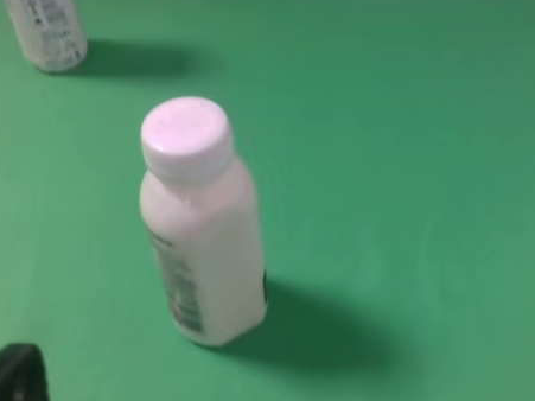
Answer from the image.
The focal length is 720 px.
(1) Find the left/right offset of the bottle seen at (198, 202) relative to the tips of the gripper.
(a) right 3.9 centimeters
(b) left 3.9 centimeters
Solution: (b)
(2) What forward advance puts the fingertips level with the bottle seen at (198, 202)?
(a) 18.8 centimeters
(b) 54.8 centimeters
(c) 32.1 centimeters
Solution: (a)
